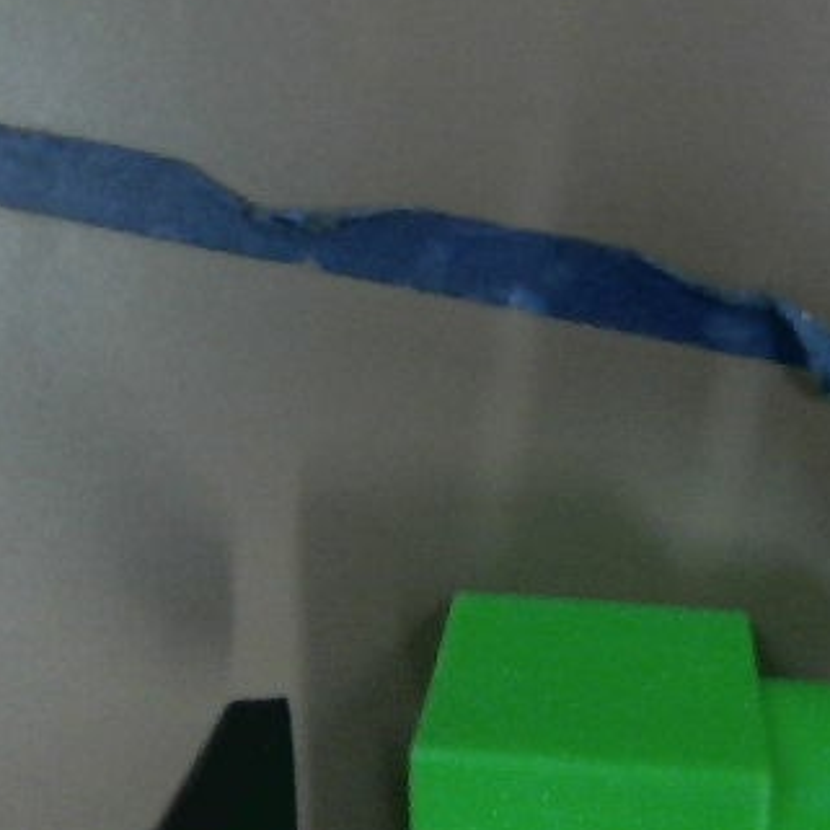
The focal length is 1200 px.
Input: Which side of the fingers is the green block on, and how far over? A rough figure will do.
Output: left 7 mm
